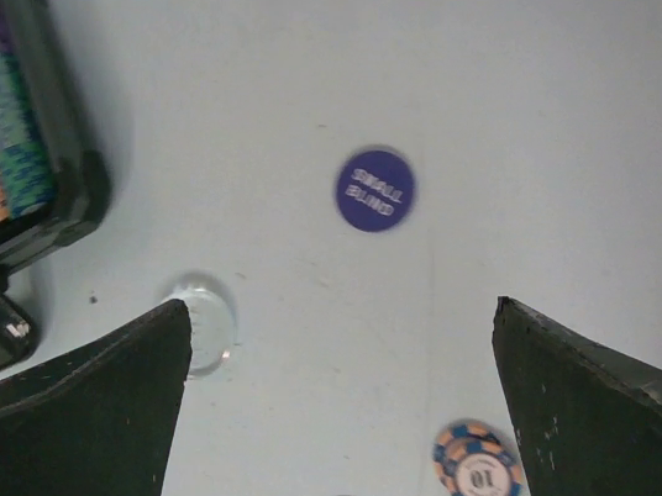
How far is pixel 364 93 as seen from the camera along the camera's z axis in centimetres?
31.5

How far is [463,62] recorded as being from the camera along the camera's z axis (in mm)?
297

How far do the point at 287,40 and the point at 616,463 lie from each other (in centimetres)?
30.7

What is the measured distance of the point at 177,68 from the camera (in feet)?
1.167

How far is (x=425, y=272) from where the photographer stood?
11.81 inches

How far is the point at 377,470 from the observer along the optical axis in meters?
0.305

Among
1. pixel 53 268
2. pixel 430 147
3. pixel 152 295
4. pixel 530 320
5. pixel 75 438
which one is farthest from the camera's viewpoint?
pixel 53 268

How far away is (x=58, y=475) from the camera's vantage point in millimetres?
81

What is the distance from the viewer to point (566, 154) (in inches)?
10.96

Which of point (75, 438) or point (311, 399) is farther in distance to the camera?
point (311, 399)

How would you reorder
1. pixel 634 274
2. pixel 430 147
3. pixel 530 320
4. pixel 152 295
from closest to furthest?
1. pixel 530 320
2. pixel 634 274
3. pixel 430 147
4. pixel 152 295

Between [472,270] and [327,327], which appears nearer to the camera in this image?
[472,270]

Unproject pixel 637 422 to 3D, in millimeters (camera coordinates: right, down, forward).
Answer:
(44, 25, 75)

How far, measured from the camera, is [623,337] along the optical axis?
26.7 centimetres

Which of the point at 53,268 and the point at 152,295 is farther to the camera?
the point at 53,268

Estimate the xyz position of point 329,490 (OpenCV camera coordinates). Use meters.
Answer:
(-0.001, 0.144, 0.314)

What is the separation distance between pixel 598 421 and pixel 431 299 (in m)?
0.212

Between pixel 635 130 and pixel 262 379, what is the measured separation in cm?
25.2

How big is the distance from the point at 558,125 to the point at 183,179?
23.1 cm

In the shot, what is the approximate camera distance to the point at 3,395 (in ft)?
0.268

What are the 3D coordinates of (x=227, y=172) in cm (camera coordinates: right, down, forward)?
(-6.6, -4.9, 34.1)

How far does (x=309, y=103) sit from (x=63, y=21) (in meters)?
0.205

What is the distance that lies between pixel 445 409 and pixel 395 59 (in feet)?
0.663
